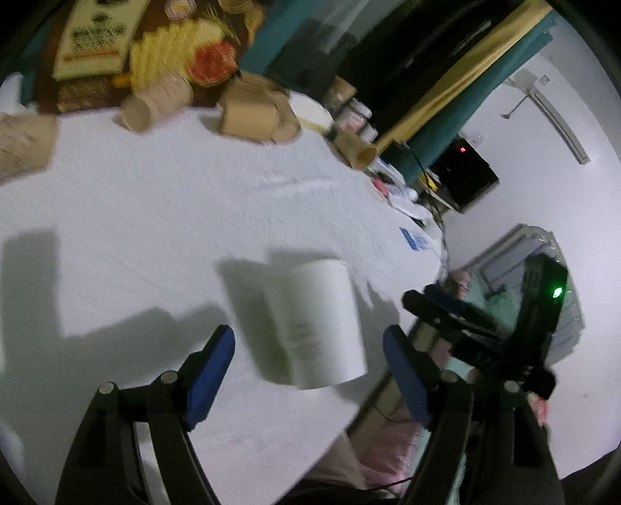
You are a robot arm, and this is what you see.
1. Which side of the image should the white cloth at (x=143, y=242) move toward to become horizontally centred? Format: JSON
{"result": "right"}
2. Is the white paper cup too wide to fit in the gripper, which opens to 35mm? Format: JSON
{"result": true}
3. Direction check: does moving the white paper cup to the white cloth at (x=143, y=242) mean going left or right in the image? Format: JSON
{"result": "left"}
